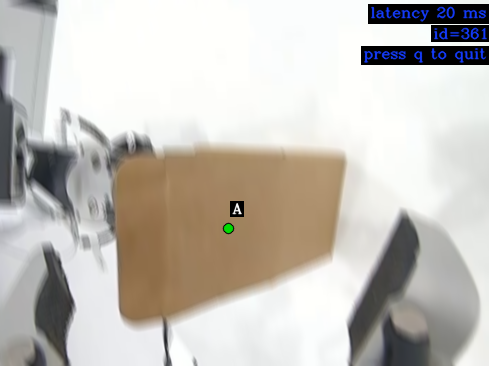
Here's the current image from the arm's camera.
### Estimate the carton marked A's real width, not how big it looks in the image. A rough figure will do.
It's about 8 cm across.

